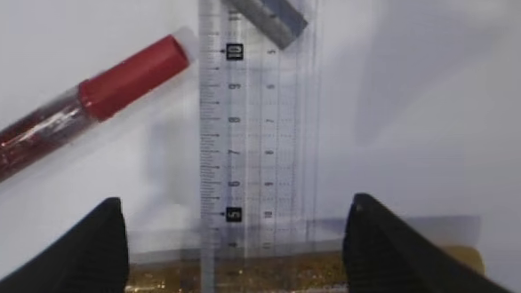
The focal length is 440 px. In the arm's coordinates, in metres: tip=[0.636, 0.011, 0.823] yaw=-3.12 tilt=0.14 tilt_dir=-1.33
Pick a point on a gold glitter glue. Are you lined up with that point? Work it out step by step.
Gold glitter glue: at (308, 275)
Going straight down, the gripper lands at: (234, 183)
Error right in the picture ≈ 0.024 m
Error up in the picture ≈ -0.032 m
Picture right, in the arm's axes = (cos(yaw), sin(yaw)) = (cos(-3.12), sin(-3.12)) = (-1.000, -0.022)
Picture up, in the arm's axes = (-sin(yaw), cos(yaw)) = (0.022, -1.000)
Move = error right × picture right + error up × picture up = 0.024 × (-1.000, -0.022) + (-0.032) × (0.022, -1.000) = (-0.025, 0.031) m
Goal = tip + move = (0.636, 0.011) + (-0.025, 0.031) = (0.611, 0.042) m
Distance to move = √((-0.025)² + 0.031²) = 0.040 m
Lined up (within 0.02 m)? 0.040 ≥ 0.02, so no
